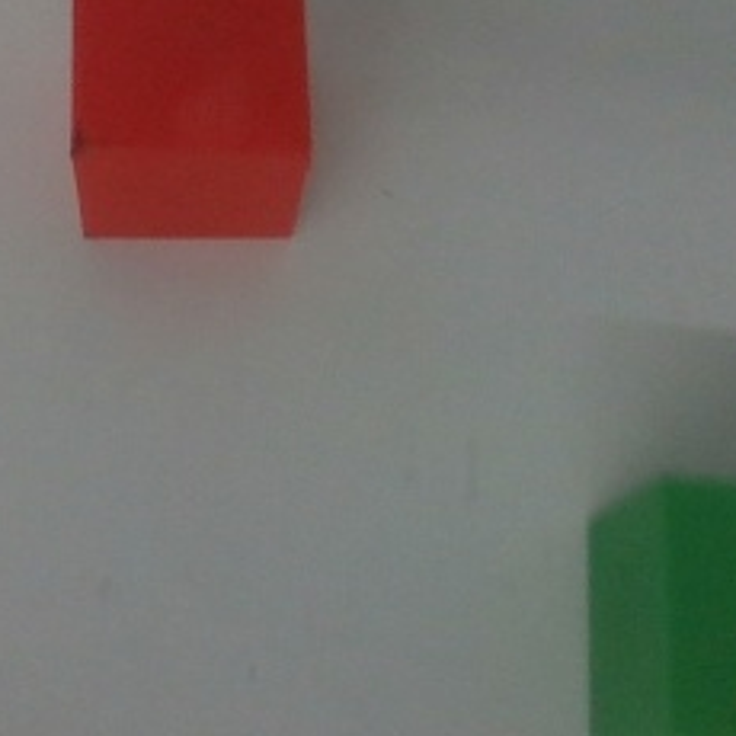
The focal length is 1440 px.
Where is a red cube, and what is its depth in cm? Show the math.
Position in the image: (190, 27)
Edges: (75, 86), (305, 86)
Span in pixels = 305 - 75 = 230 px
Physical span ≈ 4.6 cm
Distance from the camera = focal length * physical span / span in pixels = 1440 * 4.6 / 230 = 28.8 cm
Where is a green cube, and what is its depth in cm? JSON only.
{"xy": [724, 555], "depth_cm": 27.3}
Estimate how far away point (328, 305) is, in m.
0.334
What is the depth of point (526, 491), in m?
0.326
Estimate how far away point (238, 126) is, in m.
0.289
